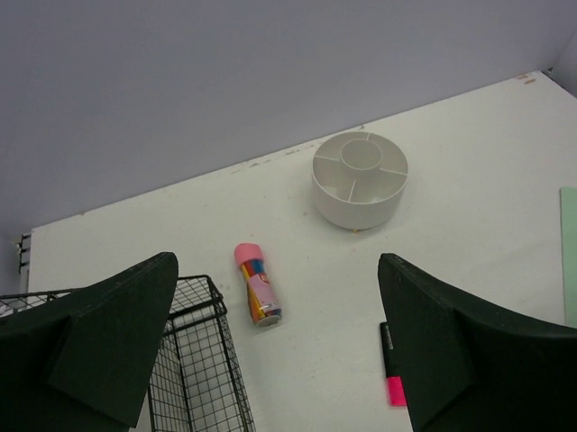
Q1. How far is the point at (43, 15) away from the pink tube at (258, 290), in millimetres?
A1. 418 millimetres

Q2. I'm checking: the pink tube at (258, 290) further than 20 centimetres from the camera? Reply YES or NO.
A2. YES

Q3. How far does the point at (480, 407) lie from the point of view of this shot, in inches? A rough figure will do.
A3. 3 inches

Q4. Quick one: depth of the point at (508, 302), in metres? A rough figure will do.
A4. 0.50 metres

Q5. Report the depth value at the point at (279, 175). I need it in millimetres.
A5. 656 millimetres

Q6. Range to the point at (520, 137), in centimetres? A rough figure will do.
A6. 67 centimetres

